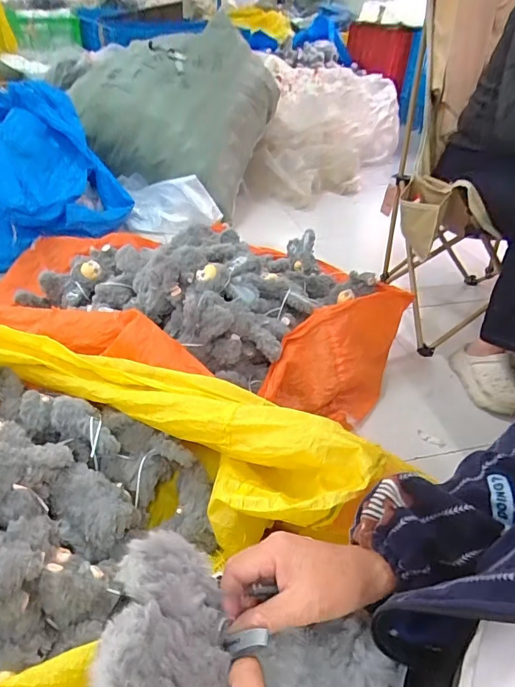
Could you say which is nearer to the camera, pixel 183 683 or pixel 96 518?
pixel 183 683

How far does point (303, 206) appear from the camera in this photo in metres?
2.273

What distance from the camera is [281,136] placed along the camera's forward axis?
234.5cm

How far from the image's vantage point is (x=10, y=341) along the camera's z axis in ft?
2.929

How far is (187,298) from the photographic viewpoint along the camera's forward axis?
1.010 meters

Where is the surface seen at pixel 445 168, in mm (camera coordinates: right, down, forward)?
(460, -413, 1203)

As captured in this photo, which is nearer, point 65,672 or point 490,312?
point 65,672

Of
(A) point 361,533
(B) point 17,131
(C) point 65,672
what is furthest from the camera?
(B) point 17,131

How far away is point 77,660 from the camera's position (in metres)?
0.466

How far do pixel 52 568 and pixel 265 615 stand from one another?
0.473 metres

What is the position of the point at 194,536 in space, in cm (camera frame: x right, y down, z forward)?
(-11.0, 34.0, 72.7)

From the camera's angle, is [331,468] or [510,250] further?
[510,250]

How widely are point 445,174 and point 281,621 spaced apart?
118.3 cm

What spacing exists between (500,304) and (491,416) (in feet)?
0.880

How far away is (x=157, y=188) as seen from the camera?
1.868 meters

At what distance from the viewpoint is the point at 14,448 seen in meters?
0.701

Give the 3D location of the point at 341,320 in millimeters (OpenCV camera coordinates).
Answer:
(197, -44, 1093)

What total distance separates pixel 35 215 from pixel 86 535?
112.1 centimetres

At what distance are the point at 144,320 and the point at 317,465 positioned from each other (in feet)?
1.448

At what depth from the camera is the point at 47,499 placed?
72.1cm

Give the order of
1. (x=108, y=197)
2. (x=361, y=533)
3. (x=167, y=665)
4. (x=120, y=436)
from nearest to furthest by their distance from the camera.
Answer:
(x=167, y=665) < (x=361, y=533) < (x=120, y=436) < (x=108, y=197)

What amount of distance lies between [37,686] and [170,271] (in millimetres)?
807

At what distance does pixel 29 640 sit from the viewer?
567 millimetres
